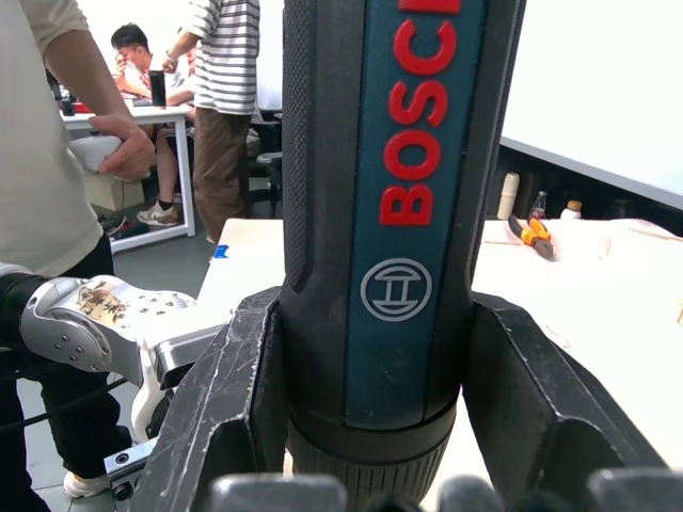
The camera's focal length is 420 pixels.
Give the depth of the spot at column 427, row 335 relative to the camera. Close to 7.5 centimeters.
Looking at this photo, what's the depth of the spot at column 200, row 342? I'd say 20.8 centimeters.
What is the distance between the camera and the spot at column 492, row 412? Close to 7.3 centimeters.
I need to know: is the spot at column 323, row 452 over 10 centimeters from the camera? No
